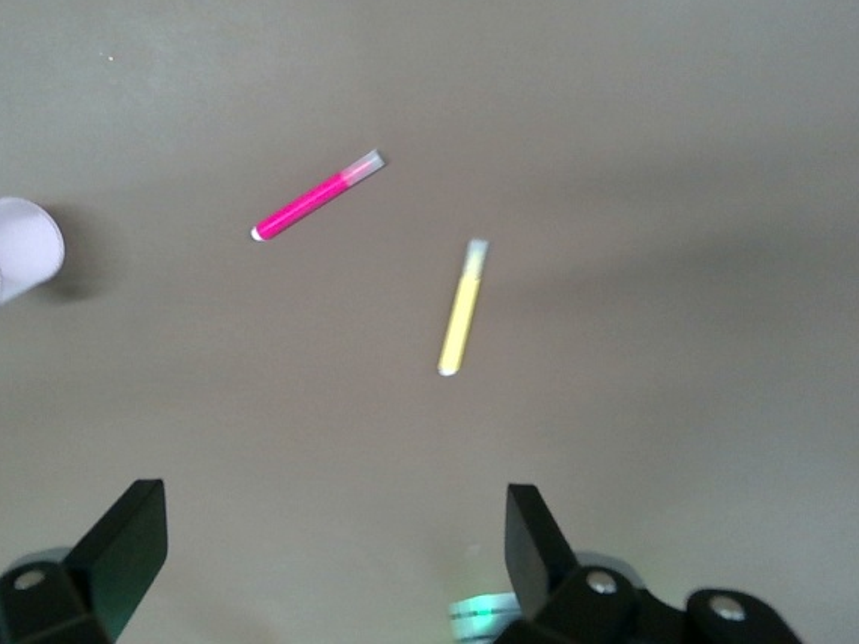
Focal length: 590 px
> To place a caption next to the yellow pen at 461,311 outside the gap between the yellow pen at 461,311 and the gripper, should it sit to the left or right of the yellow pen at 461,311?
Right.
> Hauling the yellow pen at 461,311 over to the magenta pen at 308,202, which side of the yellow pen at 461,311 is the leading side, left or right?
Left.
